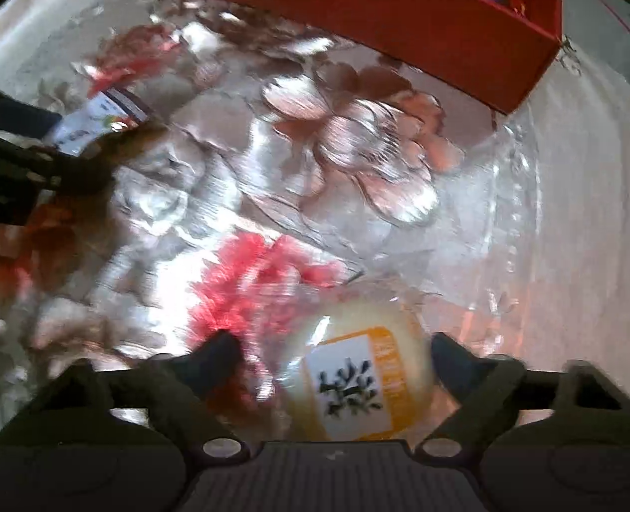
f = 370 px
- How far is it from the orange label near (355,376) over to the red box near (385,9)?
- 0.20 m.
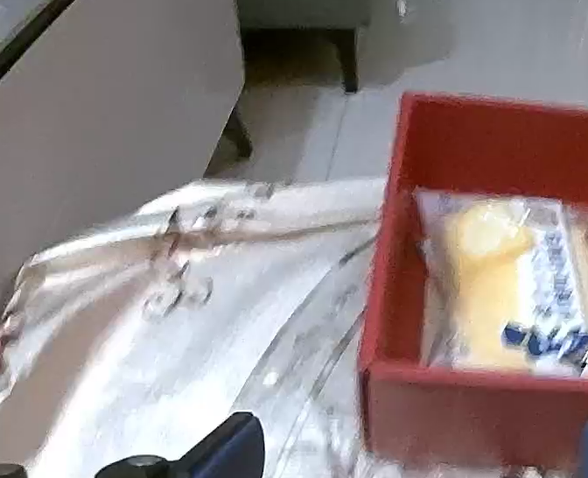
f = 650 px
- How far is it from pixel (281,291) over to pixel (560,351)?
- 0.15 m.
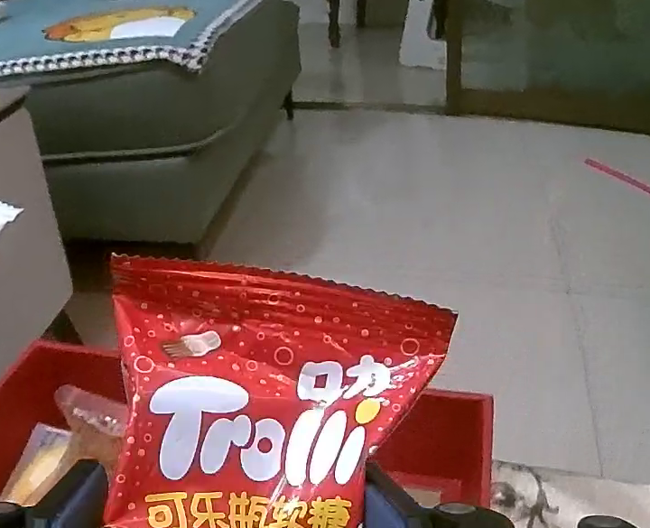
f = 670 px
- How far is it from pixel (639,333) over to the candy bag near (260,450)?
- 0.95 m.
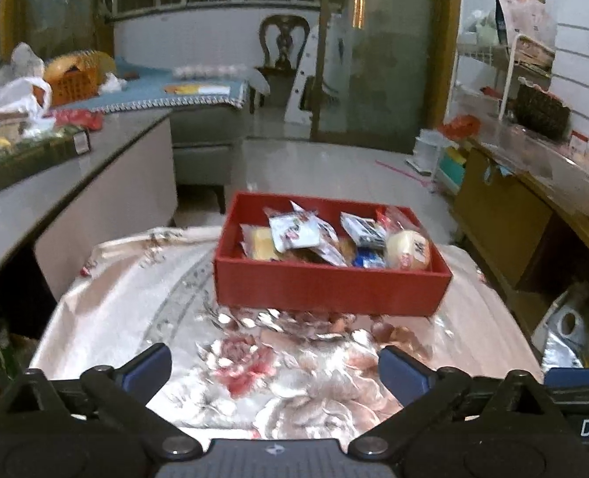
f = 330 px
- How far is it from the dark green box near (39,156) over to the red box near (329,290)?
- 0.48 m.
